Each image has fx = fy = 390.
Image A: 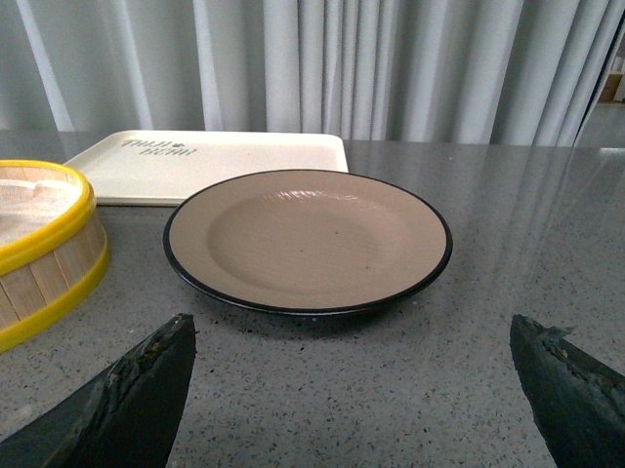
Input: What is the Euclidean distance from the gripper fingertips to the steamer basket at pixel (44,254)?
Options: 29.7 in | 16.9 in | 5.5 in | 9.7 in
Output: 9.7 in
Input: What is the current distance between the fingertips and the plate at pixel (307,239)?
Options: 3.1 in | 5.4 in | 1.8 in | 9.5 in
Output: 9.5 in
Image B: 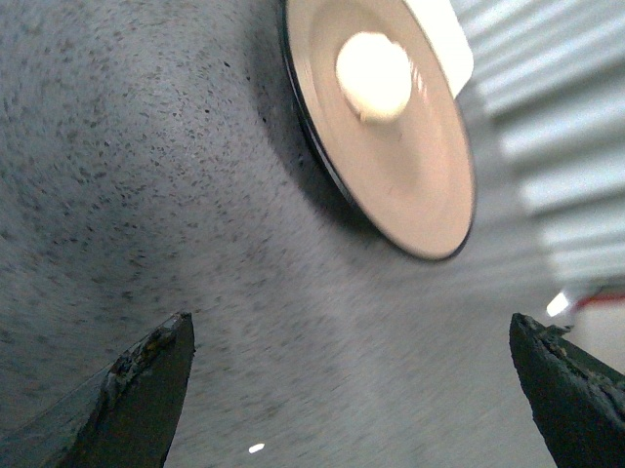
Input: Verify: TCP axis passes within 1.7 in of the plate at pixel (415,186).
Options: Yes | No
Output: No
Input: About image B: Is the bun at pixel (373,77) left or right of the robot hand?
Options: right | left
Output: right
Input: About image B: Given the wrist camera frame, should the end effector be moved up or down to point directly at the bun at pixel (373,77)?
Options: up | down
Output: up
